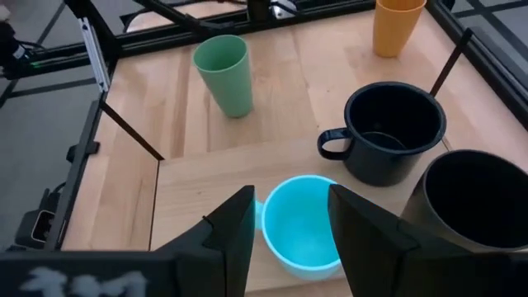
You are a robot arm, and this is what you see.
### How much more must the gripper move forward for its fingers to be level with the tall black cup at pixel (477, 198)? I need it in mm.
103 millimetres.

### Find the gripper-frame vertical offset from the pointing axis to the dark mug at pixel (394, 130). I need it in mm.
45 millimetres down.

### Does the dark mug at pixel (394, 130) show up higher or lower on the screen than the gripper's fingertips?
Higher.

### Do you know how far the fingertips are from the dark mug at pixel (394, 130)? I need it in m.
0.299 metres.

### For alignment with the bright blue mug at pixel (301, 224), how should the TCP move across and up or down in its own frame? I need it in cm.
3.1 centimetres to the right, 13.1 centimetres down.

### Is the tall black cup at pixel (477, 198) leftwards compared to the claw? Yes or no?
No.

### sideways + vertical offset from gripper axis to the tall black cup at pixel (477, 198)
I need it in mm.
173 millimetres to the right, 64 millimetres down.

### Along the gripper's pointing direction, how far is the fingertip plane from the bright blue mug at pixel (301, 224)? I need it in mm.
159 millimetres.

